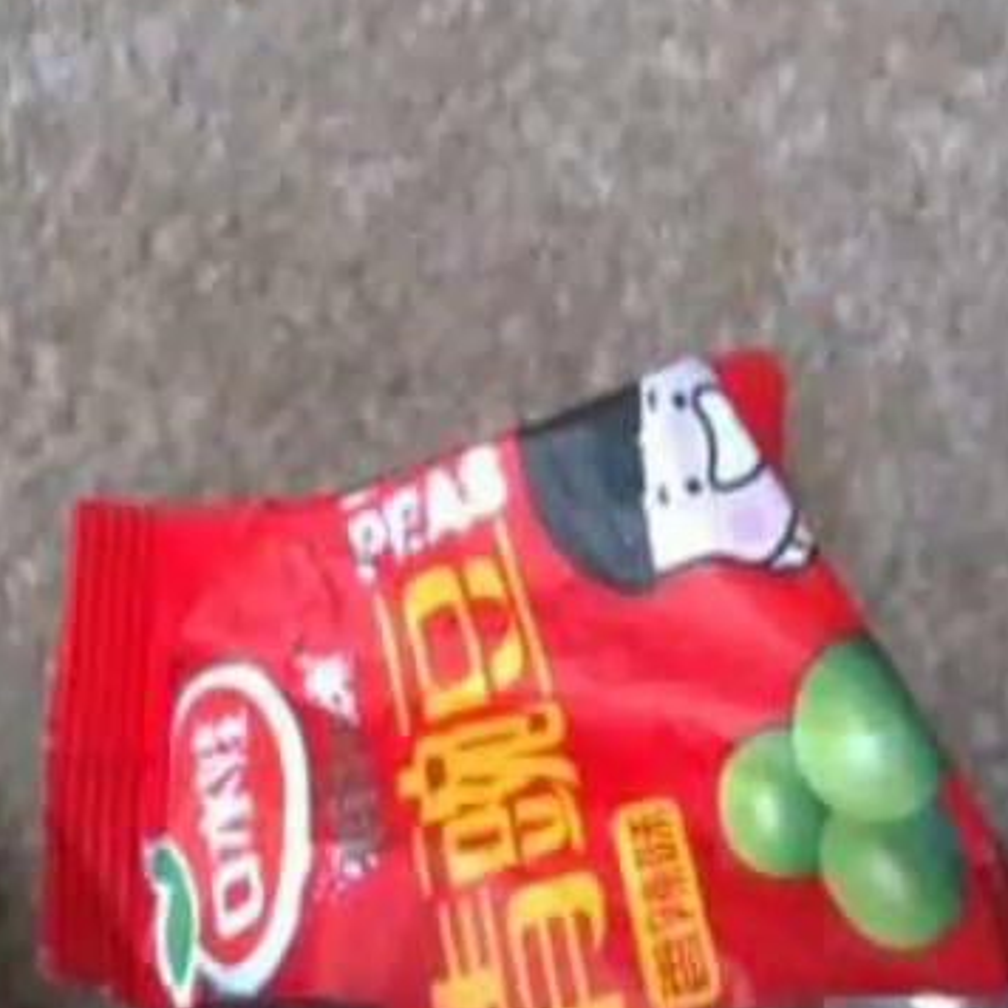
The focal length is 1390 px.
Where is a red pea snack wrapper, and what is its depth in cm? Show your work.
Location: (494, 777)
Endpoints: (46, 769), (928, 727)
Apparent size = sqrt((928 - 46)^2 + (769 - 727)^2) = 883 px
Real size: about 6.7 cm
Distance from the camera = focal length * real size / apparent size = 1390 * 6.7 / 883 = 10.5 cm
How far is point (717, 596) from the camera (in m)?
0.10
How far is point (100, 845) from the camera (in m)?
0.11
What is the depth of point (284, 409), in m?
0.13
